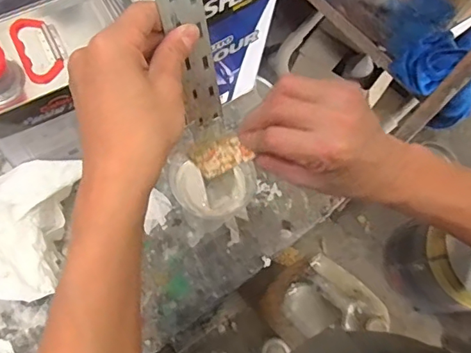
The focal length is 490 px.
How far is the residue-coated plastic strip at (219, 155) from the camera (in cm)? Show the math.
Opposite edges: (201, 176), (251, 151)
Physical span ≈ 4.3 cm
Apparent span = √((251 − 201)² + (176 − 151)²) = 56 px
Depth = focal length × physical span / apparent span = 490 × 4.3 / 56 = 37.6 cm
